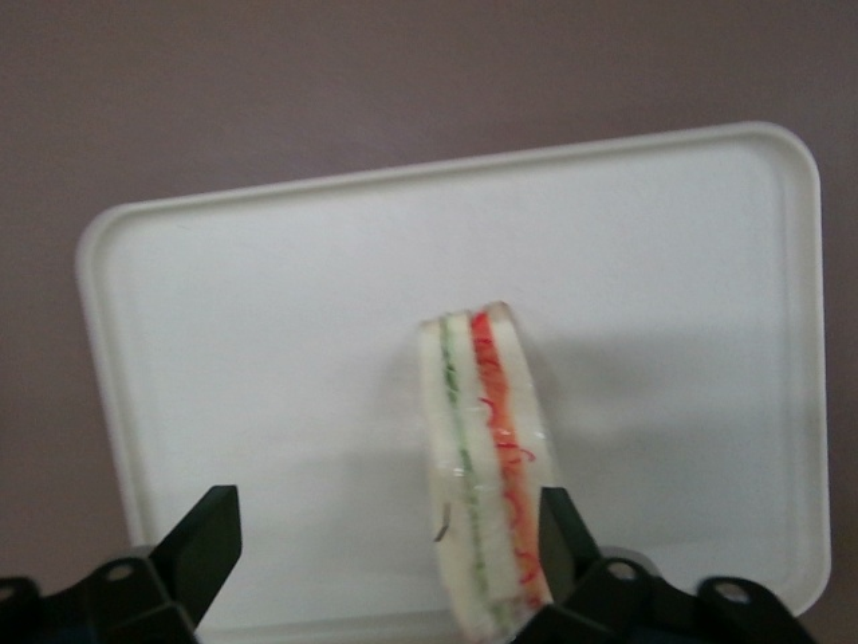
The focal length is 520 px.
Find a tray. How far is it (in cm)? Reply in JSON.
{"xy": [268, 337], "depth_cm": 28.4}
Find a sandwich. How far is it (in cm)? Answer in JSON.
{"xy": [483, 455], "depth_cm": 23.2}
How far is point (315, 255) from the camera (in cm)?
27.8
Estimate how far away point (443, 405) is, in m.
0.252
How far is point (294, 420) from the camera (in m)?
0.289
